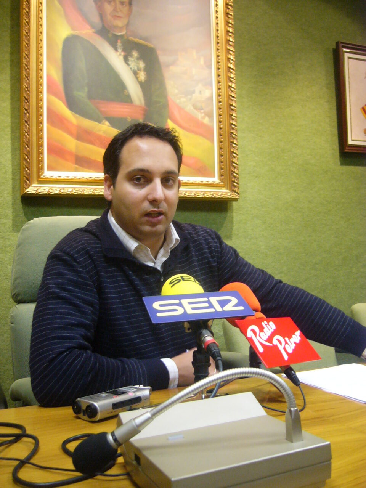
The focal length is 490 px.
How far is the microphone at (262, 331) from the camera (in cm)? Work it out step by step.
Edges: (220, 289), (299, 385)
Actual span parallel to the image plane ~ 26.7 cm
Span in pixels = sqrt((299 - 220)**2 + (385 - 289)**2) = 124 px
Distance = focal length * actual span / span in pixels = 490 * 26.7 / 124 = 105.5 cm
